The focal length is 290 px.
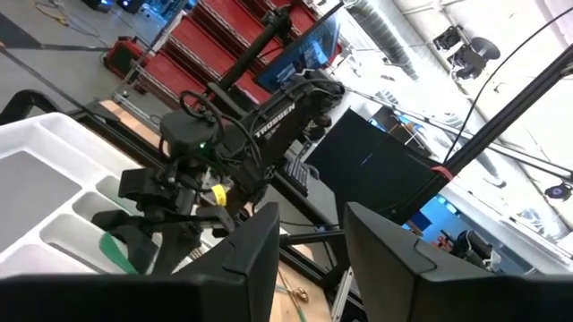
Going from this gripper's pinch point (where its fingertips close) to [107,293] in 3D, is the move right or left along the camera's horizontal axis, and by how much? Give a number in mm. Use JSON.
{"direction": "left", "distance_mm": 32}

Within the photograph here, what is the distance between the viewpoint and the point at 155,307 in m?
0.035

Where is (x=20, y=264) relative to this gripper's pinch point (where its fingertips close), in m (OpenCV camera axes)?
(-0.268, 0.077, 0.167)

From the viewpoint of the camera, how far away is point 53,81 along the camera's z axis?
6.898 ft

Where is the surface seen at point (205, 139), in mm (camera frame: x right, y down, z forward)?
(-113, -32, 393)

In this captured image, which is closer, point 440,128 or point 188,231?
point 188,231

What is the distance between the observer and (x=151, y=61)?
2172mm

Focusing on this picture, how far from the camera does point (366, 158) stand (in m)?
4.132

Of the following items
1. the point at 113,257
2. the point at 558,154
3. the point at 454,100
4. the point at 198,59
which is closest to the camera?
the point at 113,257

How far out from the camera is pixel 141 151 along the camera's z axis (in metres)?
0.635

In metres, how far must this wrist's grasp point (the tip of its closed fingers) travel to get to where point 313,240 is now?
0.678

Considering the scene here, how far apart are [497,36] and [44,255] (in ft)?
13.786

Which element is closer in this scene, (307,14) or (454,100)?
(307,14)

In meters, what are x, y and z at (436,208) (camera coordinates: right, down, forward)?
(2.320, 0.707, 4.540)

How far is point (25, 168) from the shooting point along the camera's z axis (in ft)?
1.313

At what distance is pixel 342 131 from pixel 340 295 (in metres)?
4.494

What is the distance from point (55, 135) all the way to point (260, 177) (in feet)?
1.239

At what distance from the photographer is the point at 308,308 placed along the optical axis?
0.681 metres

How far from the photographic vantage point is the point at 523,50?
309.7cm

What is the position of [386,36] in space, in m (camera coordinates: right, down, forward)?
(1.473, -1.932, 4.363)

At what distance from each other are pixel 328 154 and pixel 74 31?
368.6 centimetres

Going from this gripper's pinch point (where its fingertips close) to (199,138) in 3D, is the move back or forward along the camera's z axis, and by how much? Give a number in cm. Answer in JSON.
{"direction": "forward", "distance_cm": 27.6}

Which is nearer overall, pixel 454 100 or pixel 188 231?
pixel 188 231

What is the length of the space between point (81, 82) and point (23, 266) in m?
2.671

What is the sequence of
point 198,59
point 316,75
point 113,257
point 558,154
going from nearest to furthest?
point 113,257 < point 316,75 < point 198,59 < point 558,154

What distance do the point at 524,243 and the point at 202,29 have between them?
18.048ft

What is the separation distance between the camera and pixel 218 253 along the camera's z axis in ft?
0.214
